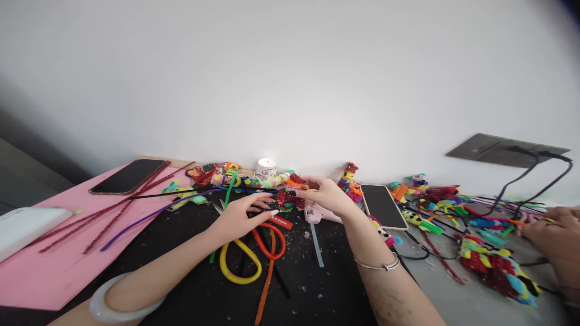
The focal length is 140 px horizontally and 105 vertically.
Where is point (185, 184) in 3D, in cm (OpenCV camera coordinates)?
(-26.6, 7.0, 36.3)

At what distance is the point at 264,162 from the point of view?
39.8cm

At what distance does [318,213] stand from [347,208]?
4.38 inches

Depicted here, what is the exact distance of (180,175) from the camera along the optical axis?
385 millimetres

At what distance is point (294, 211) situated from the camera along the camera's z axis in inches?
13.70

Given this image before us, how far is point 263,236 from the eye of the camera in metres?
0.29

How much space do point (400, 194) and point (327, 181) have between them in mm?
313

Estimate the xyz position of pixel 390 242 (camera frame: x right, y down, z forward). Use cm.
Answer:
(20.4, 21.5, 29.2)

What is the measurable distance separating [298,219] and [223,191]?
0.20 metres

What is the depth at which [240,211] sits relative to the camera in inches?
9.77

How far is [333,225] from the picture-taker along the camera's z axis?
0.34 metres

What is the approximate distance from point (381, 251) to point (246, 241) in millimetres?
227

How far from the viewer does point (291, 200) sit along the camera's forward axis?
307mm

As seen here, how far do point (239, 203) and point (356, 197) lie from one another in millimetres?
320

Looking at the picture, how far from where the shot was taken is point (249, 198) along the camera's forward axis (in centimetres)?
26.7

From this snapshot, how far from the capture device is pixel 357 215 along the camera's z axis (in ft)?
0.75

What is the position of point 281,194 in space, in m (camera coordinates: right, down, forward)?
(-0.017, 0.084, 0.292)
